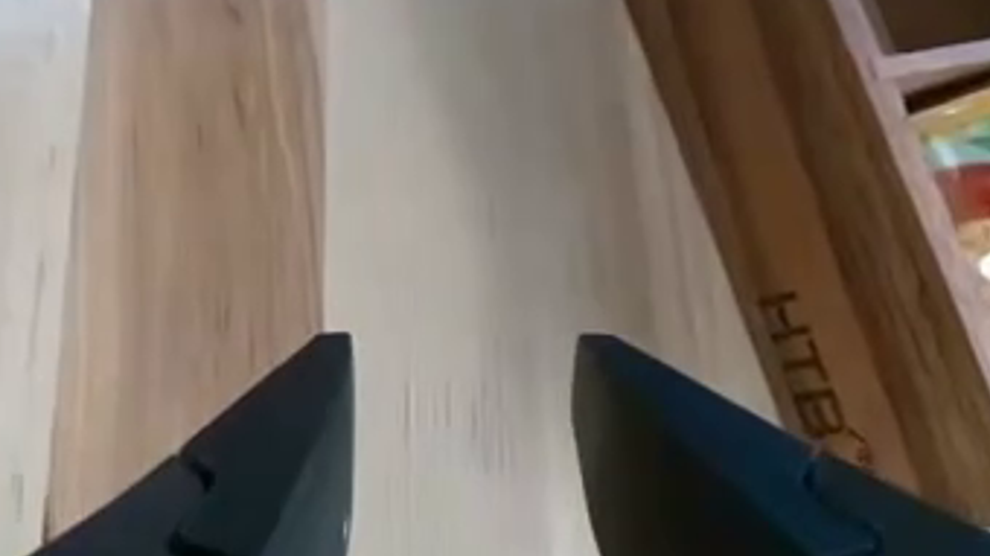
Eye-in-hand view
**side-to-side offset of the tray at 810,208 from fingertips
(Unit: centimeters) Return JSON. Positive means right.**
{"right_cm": 7.1}

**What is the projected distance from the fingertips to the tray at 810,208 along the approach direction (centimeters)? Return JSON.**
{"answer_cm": 7.6}

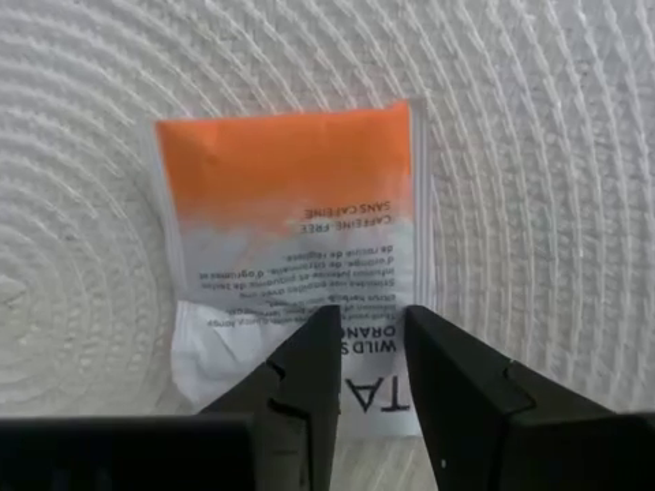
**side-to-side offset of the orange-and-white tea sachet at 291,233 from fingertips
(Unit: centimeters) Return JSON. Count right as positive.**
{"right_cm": -2.2}

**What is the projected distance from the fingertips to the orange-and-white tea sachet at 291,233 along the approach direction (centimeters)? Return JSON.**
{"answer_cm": 0.9}

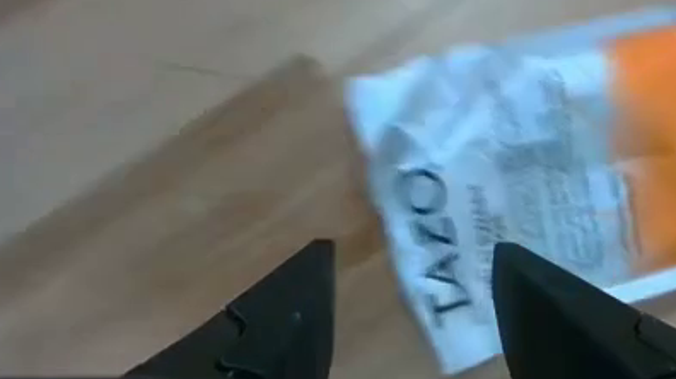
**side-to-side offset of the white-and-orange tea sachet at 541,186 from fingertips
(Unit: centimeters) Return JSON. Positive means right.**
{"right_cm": 2.8}

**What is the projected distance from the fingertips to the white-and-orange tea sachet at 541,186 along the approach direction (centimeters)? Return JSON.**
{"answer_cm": 2.0}

